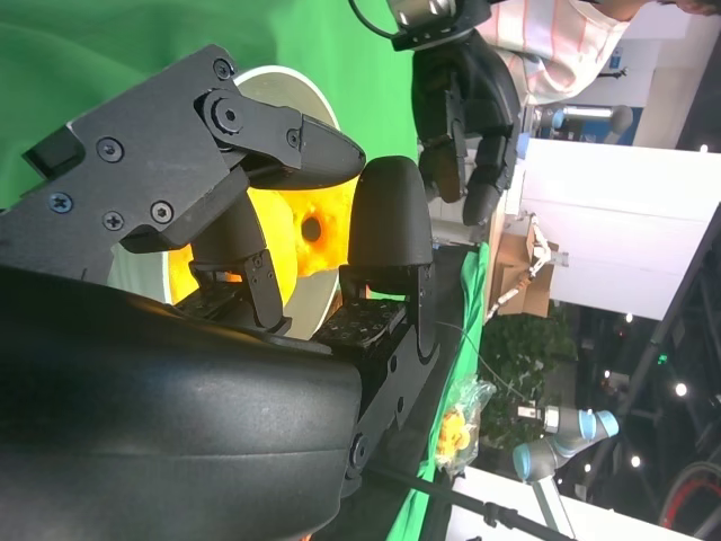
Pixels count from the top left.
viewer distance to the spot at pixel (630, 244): 2.152 metres
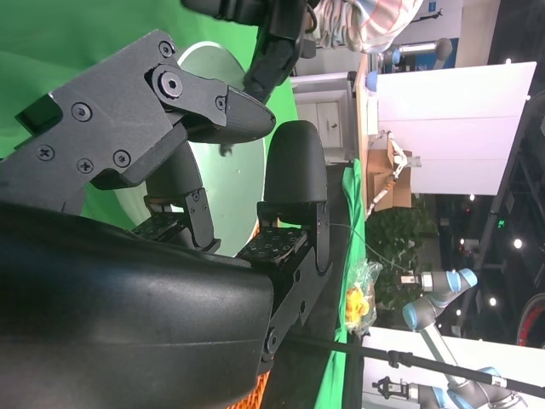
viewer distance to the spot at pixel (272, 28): 0.313 metres
